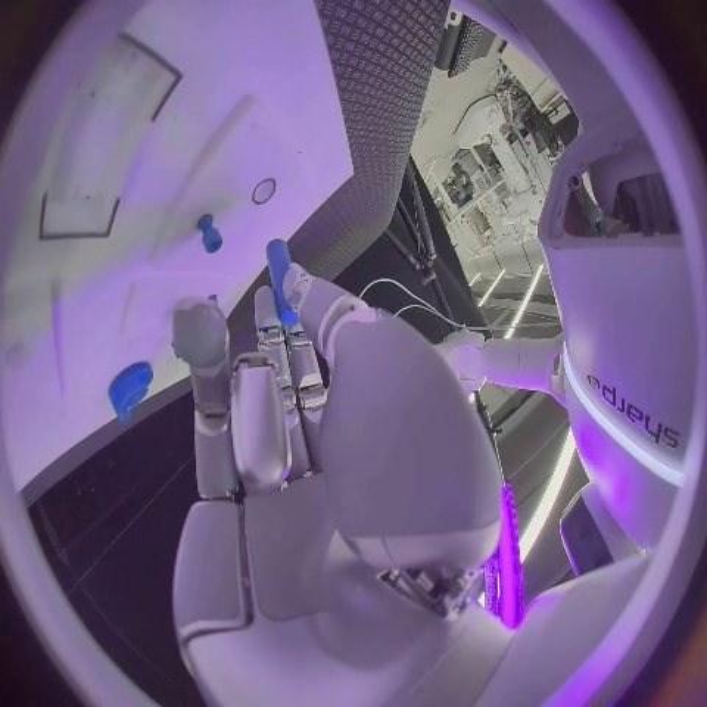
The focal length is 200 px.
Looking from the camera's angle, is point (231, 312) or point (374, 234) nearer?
point (231, 312)

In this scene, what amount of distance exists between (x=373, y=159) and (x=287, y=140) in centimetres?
14.4

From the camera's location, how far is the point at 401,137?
0.188 m

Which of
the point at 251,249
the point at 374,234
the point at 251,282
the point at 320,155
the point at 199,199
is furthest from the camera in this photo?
the point at 374,234

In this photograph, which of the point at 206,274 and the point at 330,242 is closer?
the point at 206,274

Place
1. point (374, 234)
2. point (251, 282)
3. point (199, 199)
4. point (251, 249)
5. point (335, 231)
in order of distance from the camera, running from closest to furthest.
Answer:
point (199, 199), point (251, 249), point (251, 282), point (335, 231), point (374, 234)

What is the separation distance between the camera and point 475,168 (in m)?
2.201

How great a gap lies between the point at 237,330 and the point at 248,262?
0.638ft

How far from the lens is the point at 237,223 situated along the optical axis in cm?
14.1

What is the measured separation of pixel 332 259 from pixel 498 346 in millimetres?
431

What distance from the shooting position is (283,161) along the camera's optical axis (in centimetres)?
12.4

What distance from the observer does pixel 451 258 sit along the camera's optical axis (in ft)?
4.046

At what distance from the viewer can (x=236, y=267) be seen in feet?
0.638

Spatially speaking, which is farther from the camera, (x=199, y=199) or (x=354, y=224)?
(x=354, y=224)

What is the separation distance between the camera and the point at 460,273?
4.127 ft

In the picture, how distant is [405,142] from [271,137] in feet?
0.653

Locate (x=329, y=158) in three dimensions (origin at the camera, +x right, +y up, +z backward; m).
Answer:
(-0.017, 0.152, -0.158)

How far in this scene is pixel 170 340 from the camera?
0.614 feet

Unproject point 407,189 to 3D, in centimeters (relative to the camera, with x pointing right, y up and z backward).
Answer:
(19.7, 42.5, -54.5)

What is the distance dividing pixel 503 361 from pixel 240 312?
542 mm

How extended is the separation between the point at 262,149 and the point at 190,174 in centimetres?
5.1

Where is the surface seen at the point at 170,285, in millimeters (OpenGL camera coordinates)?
(-150, 46, -126)

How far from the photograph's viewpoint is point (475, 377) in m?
0.418
